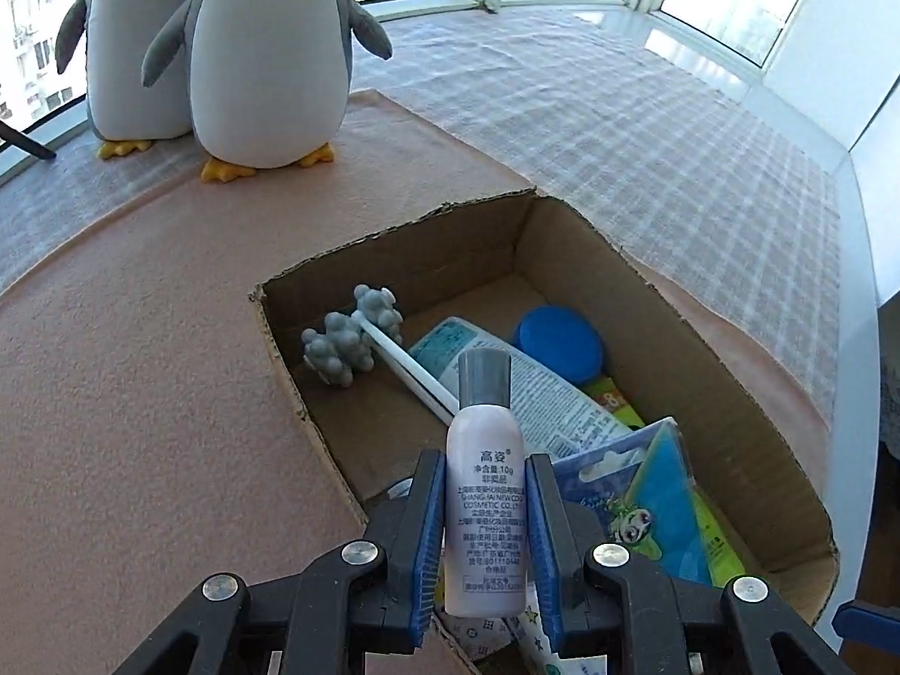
Query: I'm about to grab the small white bottle at (483, 452). How wide is it, in cm? Roughly is fine. Use a full sentence.
Result: The breadth of the small white bottle at (483, 452) is about 2 centimeters.
Query: How do the box at (488, 261) and the small white bottle at (483, 452) compare, which is closer to the camera? Use a full sentence.
Result: Between the small white bottle at (483, 452) and the box at (488, 261), the nearer to the camera turns out to be the small white bottle.
